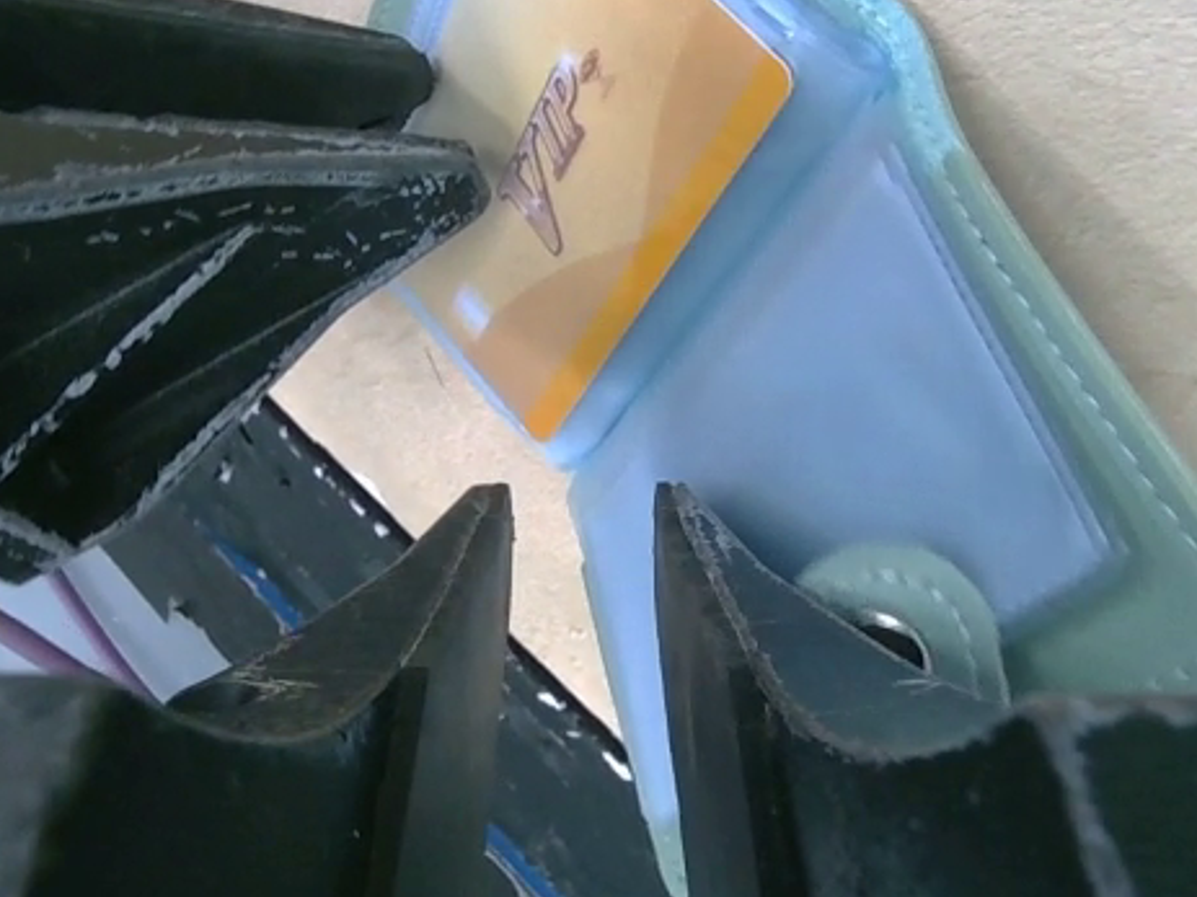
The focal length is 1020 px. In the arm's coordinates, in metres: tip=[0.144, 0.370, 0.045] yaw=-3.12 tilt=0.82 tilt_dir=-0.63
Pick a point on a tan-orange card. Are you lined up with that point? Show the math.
Tan-orange card: pixel (608, 96)
Where the gripper would land if it went straight down: (668, 452)
Offset right in the image ≈ -0.010 m
Offset up in the image ≈ 0.055 m
Image right, in the arm's axes = (cos(yaw), sin(yaw)) = (cos(-3.12), sin(-3.12)) = (-1.000, -0.022)
Image up, in the arm's axes = (-sin(yaw), cos(yaw)) = (0.022, -1.000)
Move = offset right * image right + offset up * image up = -0.010 * (-1.000, -0.022) + 0.055 * (0.022, -1.000) = (0.011, -0.055) m
Goal = tip + move = (0.144, 0.370) + (0.011, -0.055) = (0.155, 0.315) m
Length of the move = sqrt(0.011^2 + (-0.055)^2) = 0.056 m
Lined up (within 0.02 m)? 0.056 >= 0.02, so no
